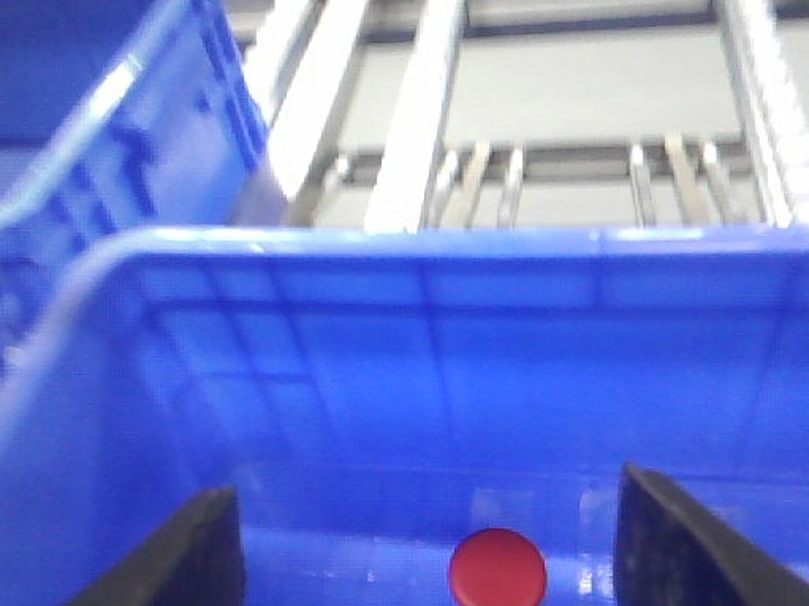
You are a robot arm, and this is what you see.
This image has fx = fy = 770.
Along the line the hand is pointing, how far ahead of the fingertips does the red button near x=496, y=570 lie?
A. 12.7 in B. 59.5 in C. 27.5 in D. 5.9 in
D

